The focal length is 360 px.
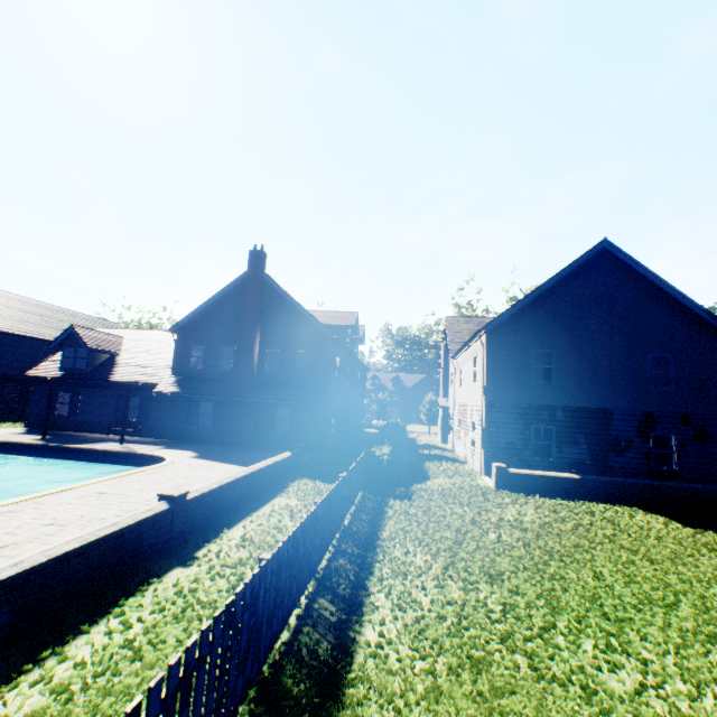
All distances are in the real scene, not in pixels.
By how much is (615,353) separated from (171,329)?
24.6m

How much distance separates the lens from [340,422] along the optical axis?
85.6 ft

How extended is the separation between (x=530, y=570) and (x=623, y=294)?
15.1 metres

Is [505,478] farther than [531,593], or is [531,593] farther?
[505,478]

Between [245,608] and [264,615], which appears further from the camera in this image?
[264,615]

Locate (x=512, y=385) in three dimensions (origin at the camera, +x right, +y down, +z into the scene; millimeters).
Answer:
(7244, 1291, 16859)

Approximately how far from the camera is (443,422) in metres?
30.6

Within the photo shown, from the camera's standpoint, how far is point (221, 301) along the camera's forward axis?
75.9 feet

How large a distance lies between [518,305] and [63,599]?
17.5 m

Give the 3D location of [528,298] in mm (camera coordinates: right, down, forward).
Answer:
(7937, -2803, 16766)

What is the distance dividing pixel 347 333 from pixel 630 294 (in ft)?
64.1

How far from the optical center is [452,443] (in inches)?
1043

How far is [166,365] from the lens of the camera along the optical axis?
24406 millimetres

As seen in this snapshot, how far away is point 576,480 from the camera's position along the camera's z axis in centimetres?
1369

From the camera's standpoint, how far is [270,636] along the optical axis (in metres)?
4.31

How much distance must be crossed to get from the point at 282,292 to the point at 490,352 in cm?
1268

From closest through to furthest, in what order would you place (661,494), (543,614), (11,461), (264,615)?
1. (264,615)
2. (543,614)
3. (661,494)
4. (11,461)

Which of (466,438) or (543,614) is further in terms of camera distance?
(466,438)

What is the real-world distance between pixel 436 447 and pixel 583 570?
19.2m

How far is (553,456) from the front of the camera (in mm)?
16219

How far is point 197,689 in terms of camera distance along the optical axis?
107 inches

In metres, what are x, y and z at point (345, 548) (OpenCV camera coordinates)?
(-0.27, 4.03, 7.60)

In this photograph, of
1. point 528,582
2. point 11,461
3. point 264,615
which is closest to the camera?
point 264,615
